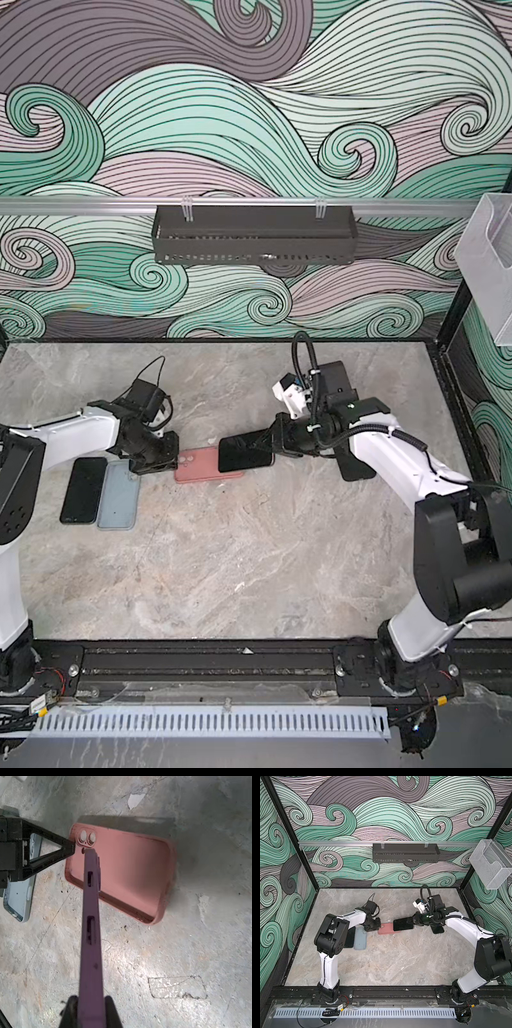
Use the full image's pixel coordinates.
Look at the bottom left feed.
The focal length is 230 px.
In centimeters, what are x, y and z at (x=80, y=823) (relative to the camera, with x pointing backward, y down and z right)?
(-28.0, -9.6, -5.9)

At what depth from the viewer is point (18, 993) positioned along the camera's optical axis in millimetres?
384

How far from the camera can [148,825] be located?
23.1 cm

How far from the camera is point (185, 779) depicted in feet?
0.68

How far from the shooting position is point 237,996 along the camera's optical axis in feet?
0.67

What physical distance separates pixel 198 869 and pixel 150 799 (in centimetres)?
8.1

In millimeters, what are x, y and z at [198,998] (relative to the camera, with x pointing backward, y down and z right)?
(-220, 77, 61)

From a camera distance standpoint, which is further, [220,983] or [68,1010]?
[220,983]

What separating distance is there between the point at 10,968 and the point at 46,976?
0.351 ft

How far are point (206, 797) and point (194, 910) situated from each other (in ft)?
0.30

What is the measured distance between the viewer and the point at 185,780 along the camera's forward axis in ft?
0.68

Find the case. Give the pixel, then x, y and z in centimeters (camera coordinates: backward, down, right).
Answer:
(135, 869), at (-23.6, -3.2, 0.8)

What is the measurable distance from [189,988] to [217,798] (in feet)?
0.51

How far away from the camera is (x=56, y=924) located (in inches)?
12.48

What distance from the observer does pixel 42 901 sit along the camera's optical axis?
0.33m

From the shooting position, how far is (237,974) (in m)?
0.20

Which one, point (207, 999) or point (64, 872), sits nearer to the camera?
point (207, 999)

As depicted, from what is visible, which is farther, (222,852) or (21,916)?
(21,916)
